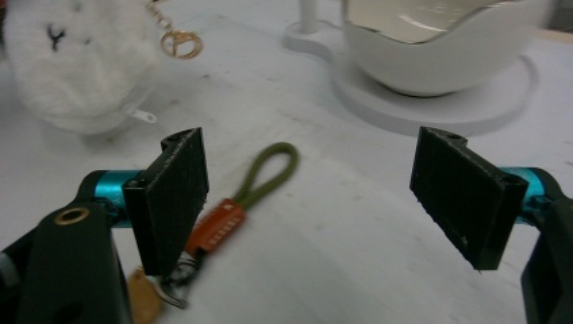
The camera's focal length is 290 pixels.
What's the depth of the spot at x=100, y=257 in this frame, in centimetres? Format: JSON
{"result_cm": 5.5}
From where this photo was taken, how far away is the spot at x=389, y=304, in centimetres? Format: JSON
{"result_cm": 14.5}
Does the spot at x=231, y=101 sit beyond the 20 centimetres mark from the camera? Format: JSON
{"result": true}
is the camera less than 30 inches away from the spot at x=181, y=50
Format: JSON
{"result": true}
